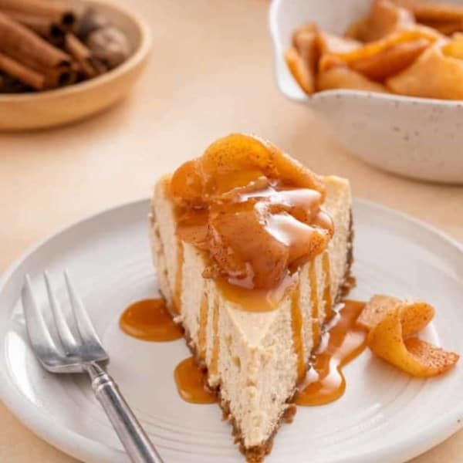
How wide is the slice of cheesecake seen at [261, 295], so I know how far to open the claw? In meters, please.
0.069 meters

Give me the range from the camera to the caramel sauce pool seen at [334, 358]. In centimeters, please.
54.5 centimeters

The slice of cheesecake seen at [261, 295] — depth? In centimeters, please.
50.6 centimeters

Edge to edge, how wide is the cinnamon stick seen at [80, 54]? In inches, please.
0.3 inches

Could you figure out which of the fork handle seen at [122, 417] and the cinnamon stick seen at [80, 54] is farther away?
the cinnamon stick

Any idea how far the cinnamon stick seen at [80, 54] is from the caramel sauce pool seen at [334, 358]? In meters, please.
0.283 meters

